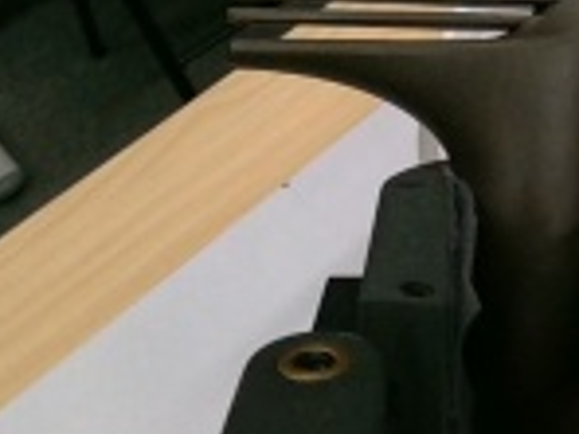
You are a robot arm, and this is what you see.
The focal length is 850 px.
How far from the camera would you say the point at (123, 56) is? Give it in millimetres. 1565
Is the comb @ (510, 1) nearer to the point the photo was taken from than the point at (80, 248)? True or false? True
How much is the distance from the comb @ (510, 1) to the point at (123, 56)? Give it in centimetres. 152.0
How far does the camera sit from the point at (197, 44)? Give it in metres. 1.519
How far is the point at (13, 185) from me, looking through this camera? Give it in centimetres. 142.1
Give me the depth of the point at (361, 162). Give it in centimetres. 35.2
